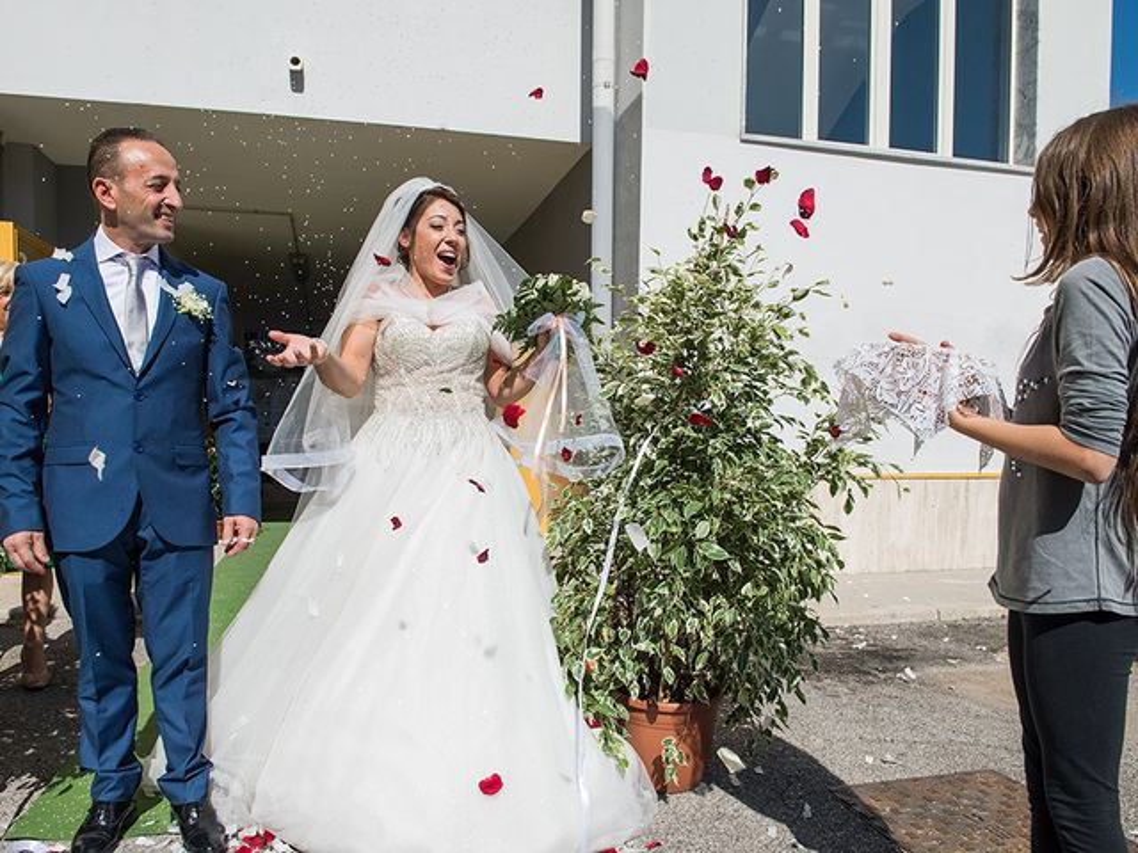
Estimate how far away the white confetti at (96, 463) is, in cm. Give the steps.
Opposite edges: (89, 452), (103, 477)
True span ≈ 8.1 cm
Apparent span = √((103 - 89)² + (477 - 452)²) = 29 px
Focal length ≈ 830 px
Depth = focal length · true span / apparent span = 830 · 8.1 / 29 = 231.8 cm
